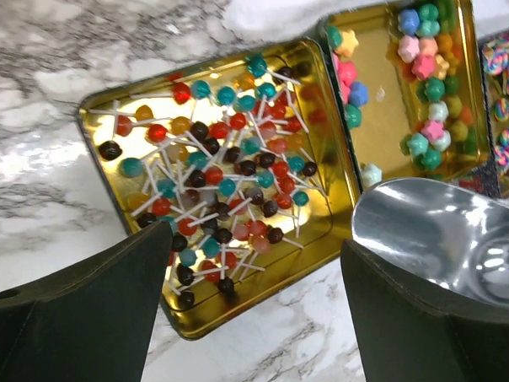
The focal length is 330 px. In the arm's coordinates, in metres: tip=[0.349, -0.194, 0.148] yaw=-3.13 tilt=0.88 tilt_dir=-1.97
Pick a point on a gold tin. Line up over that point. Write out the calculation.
Gold tin: pixel (324, 220)
Spot straight below the gripper: (193, 219)
Offset right in the image: about 0.129 m
Offset up in the image: about -0.009 m
Image right, in the arm's axes = (cos(yaw), sin(yaw)) = (cos(-3.13), sin(-3.13)) = (-1.000, -0.012)
Image up, in the arm's axes = (-sin(yaw), cos(yaw)) = (0.012, -1.000)
Move = offset right * image right + offset up * image up = 0.129 * (-1.000, -0.012) + (-0.009) * (0.012, -1.000) = (-0.129, 0.007) m
Goal = tip + move = (0.349, -0.194) + (-0.129, 0.007) = (0.220, -0.187) m
Length of the move = sqrt((-0.129)^2 + 0.007^2) = 0.129 m
Lined up before the move (within 0.02 m)? 0.129 >= 0.02, so no
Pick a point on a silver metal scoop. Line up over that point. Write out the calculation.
Silver metal scoop: pixel (441, 231)
Spot straight below the gripper: (193, 219)
Offset right in the image: about 0.102 m
Offset up in the image: about 0.003 m
Image right, in the arm's axes = (cos(yaw), sin(yaw)) = (cos(-3.13), sin(-3.13)) = (-1.000, -0.012)
Image up, in the arm's axes = (-sin(yaw), cos(yaw)) = (0.012, -1.000)
Move = offset right * image right + offset up * image up = 0.102 * (-1.000, -0.012) + 0.003 * (0.012, -1.000) = (-0.102, -0.004) m
Goal = tip + move = (0.349, -0.194) + (-0.102, -0.004) = (0.247, -0.198) m
Length of the move = sqrt((-0.102)^2 + (-0.004)^2) = 0.102 m
Lined up before the move (within 0.02 m)? 0.102 >= 0.02, so no
